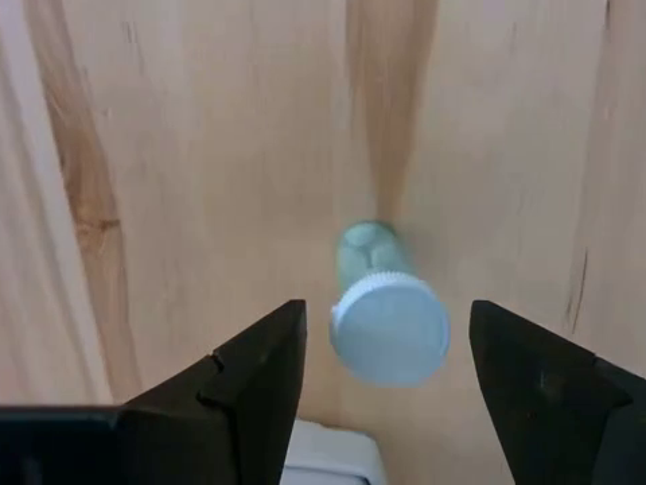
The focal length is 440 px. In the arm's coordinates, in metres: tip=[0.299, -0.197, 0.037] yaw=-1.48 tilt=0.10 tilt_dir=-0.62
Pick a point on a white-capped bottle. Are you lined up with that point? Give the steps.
White-capped bottle: at (388, 321)
Going straight down, the gripper lands at: (397, 321)
Gap right in the picture ≈ -0.005 m
Gap up in the picture ≈ 0.011 m
Picture right, in the arm's axes = (cos(yaw), sin(yaw)) = (cos(-1.48), sin(-1.48)) = (0.091, -0.996)
Picture up, in the arm's axes = (-sin(yaw), cos(yaw)) = (0.996, 0.091)
Move = gap right * picture right + gap up * picture up = -0.005 * (0.091, -0.996) + 0.011 * (0.996, 0.091) = (0.011, 0.006) m
New position = tip + move = (0.299, -0.197) + (0.011, 0.006) = (0.310, -0.191) m
Length of the move = sqrt(0.011^2 + 0.006^2) = 0.013 m
Lined up (within 0.02 m)? 0.013 < 0.02, so yes
